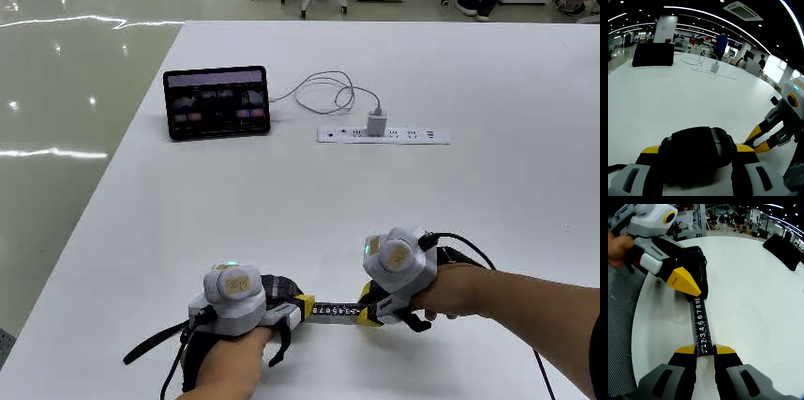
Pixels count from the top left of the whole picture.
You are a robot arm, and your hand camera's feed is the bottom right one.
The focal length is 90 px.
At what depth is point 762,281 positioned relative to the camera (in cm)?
19.3

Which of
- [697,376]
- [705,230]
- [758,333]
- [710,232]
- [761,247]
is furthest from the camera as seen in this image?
[710,232]

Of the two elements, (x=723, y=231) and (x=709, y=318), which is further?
(x=723, y=231)

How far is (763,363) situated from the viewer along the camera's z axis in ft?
0.320

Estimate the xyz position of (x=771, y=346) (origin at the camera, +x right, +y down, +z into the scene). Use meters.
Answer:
(0.124, 0.081, 0.111)

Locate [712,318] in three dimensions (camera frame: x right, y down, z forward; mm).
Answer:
(11, 29, 149)

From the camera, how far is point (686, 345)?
12.5cm

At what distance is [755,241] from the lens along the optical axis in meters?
0.397

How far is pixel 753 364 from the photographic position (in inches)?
3.92

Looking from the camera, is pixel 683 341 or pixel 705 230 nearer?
pixel 683 341

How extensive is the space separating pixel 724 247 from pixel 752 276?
18.4 cm

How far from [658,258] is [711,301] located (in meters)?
0.118

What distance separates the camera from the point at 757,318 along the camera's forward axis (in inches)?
5.63

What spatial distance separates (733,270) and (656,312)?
21.3 centimetres

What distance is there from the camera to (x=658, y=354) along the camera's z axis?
114 mm

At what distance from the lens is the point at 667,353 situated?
11.6cm

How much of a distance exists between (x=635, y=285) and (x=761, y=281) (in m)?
0.366
